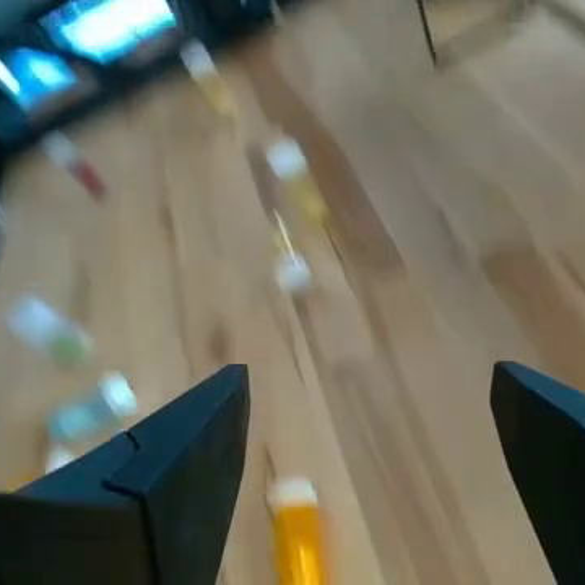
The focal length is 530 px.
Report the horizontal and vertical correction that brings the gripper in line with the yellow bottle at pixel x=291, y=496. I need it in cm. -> left: 3.4 cm and down: 17.1 cm
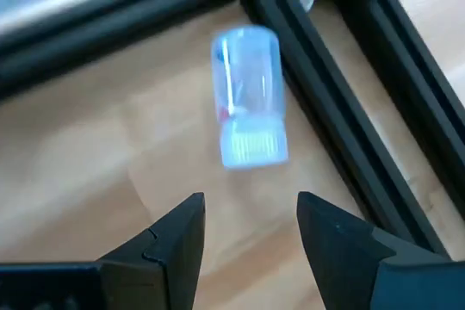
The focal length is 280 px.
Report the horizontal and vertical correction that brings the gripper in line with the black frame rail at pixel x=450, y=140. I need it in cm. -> right: 11.1 cm and up: 1.0 cm
